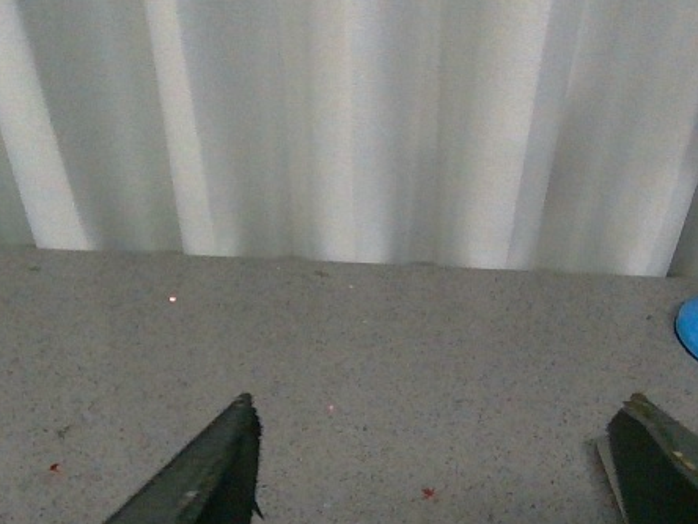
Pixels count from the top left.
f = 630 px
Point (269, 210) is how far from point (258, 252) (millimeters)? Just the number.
49
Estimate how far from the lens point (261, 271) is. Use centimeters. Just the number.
62.4
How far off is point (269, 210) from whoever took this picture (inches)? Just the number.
25.1
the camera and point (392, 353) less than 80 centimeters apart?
Yes
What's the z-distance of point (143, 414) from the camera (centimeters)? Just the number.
44.5
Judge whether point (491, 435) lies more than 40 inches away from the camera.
No
